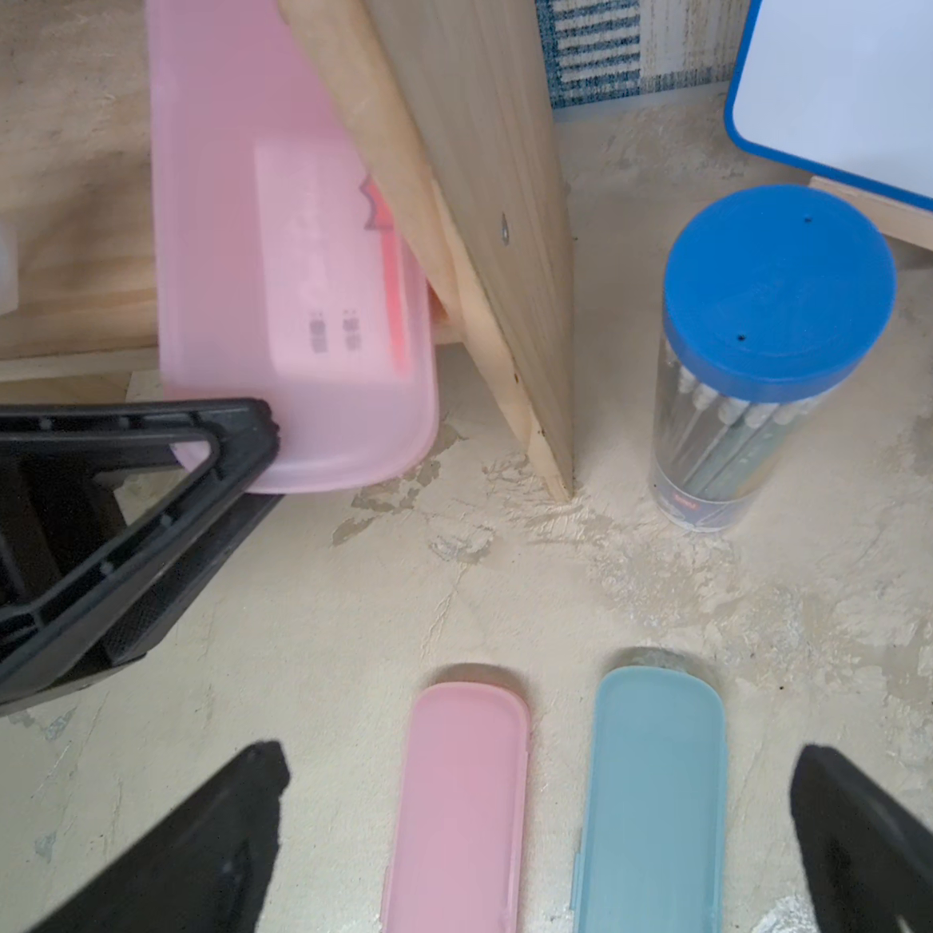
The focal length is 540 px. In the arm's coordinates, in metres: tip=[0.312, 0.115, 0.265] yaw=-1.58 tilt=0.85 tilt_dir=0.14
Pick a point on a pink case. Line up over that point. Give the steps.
Pink case: pixel (453, 873)
Where the gripper would land: (605, 728)
Error right in the picture ~ -0.092 m
Error up in the picture ~ -0.075 m
Picture right, in the arm's axes = (cos(yaw), sin(yaw)) = (cos(-1.58), sin(-1.58)) = (-0.009, -1.000)
Picture up, in the arm's axes = (-sin(yaw), cos(yaw)) = (1.000, -0.009)
Move = error right * picture right + error up * picture up = -0.092 * (-0.009, -1.000) + (-0.075) * (1.000, -0.009) = (-0.074, 0.093) m
Goal = tip + move = (0.312, 0.115) + (-0.074, 0.093) = (0.238, 0.208) m
Length of the move = sqrt((-0.074)**2 + 0.093**2) = 0.119 m
Lined up to begin with (within 0.02 m)? 0.119 >= 0.02, so no
